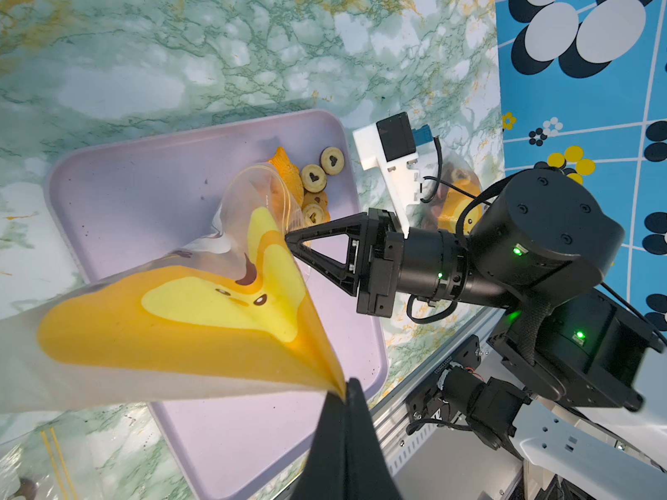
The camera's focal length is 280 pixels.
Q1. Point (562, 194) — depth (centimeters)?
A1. It's 16.9 centimeters away.

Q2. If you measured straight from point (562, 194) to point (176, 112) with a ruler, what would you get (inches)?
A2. About 12.0 inches apart.

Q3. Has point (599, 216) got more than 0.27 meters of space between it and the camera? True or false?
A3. False

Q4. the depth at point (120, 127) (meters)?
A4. It's about 0.231 meters away.

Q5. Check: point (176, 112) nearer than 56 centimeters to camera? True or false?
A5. True

